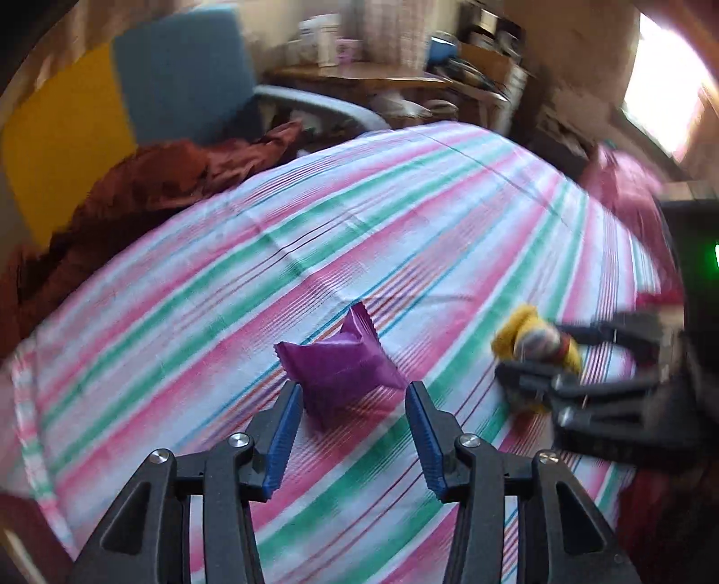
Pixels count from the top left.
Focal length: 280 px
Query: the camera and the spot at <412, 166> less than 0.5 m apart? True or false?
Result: true
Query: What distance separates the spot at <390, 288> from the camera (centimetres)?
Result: around 20.8 cm
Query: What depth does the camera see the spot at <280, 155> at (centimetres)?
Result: around 37.7 cm
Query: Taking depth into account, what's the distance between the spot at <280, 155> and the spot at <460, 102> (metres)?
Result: around 1.587 m
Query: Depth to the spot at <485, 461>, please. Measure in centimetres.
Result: around 6.5 cm
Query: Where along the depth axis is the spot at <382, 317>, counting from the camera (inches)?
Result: around 7.7 in
